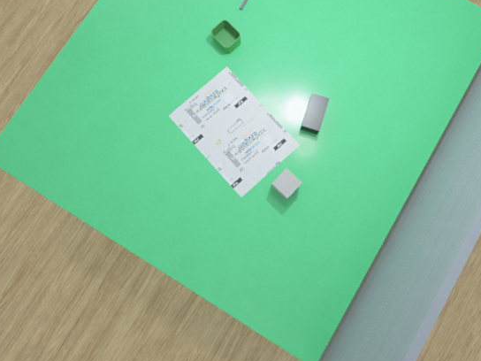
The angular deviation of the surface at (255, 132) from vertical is 90°.
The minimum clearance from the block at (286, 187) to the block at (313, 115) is 12 cm.
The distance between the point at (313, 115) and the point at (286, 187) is 20 cm.
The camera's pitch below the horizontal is 83°.
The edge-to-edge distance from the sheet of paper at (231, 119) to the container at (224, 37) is 4 cm.
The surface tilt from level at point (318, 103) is 0°.
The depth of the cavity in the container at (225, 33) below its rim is 3 cm.
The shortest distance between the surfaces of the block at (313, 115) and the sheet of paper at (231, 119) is 3 cm.
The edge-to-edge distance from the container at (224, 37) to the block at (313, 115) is 25 cm.
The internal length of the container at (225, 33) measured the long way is 6 cm.
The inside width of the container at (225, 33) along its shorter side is 6 cm.
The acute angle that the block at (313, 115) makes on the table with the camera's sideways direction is 72°.
